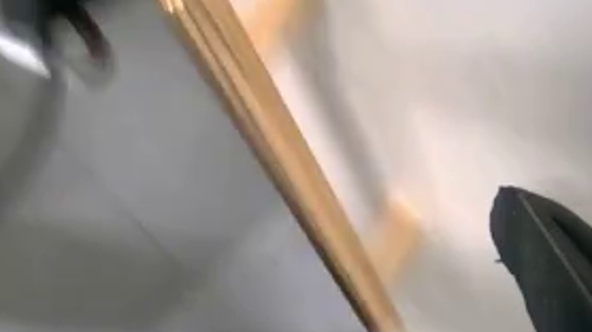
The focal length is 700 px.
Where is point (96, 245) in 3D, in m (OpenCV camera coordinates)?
(-0.237, 0.095, 0.803)

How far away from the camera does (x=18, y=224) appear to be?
726 millimetres

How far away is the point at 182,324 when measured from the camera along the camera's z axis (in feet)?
3.003

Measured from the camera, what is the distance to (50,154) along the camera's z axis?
2.320 ft

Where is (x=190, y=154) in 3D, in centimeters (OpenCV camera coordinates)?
(-12.5, -1.3, 81.5)

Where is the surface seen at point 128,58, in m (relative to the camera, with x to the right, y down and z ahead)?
(-0.172, -0.110, 0.707)

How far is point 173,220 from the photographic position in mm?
849

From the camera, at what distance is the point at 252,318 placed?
0.891 metres

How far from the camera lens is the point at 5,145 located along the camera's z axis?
2.207 feet

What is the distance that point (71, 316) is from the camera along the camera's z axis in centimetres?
83.4

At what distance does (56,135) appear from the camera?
2.298 ft

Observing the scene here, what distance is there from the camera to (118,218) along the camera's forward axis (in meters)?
0.802

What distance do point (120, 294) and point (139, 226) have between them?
0.106 m
